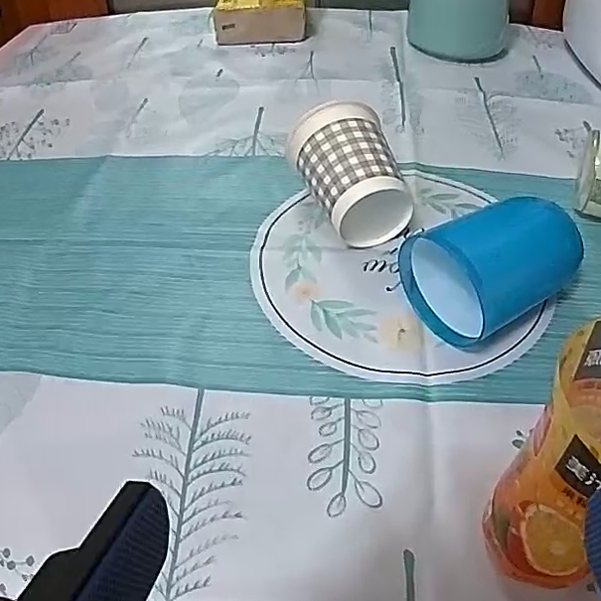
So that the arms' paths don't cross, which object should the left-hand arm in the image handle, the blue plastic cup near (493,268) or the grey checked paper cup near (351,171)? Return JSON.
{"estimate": "the grey checked paper cup"}
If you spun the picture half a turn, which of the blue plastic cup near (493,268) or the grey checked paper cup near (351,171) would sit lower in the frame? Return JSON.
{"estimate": "the grey checked paper cup"}
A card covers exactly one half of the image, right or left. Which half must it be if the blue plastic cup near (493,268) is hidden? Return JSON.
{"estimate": "right"}
